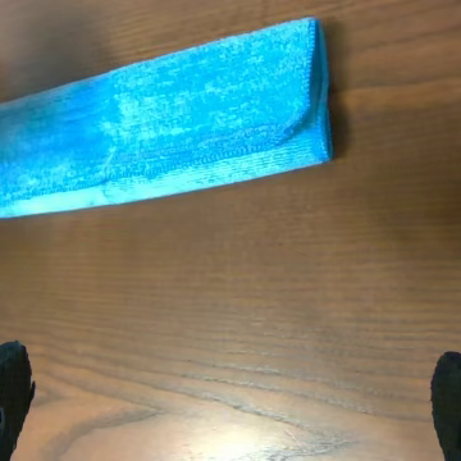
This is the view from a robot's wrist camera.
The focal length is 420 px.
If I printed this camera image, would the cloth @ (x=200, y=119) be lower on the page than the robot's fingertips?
No.
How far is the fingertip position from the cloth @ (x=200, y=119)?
0.203 m.
